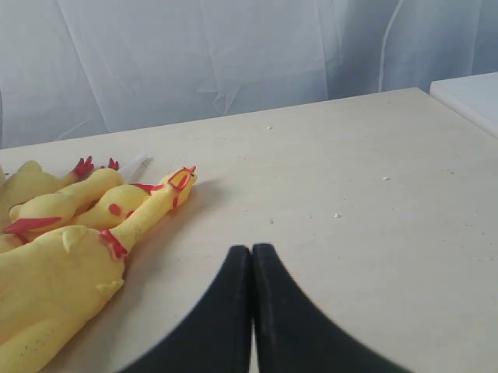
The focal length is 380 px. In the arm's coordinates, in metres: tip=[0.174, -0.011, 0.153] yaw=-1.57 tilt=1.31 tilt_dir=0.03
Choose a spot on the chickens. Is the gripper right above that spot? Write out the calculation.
Chickens: at (58, 272)
Spot straight below the gripper: below the image
Gap right in the image ~ -0.163 m
Gap up in the image ~ 0.126 m
Image right, in the arm's axes = (cos(yaw), sin(yaw)) = (cos(-1.57), sin(-1.57)) = (0.001, -1.000)
Image up, in the arm's axes = (-sin(yaw), cos(yaw)) = (1.000, 0.001)
Move = gap right * image right + gap up * image up = -0.163 * (0.001, -1.000) + 0.126 * (1.000, 0.001) = (0.126, 0.163) m
Target = tip + move = (0.174, -0.011) + (0.126, 0.163) = (0.300, 0.152) m
Distance to move = sqrt(0.126**2 + 0.163**2) = 0.206 m
Lined up (within 0.02 m)? 0.206 >= 0.02, so no
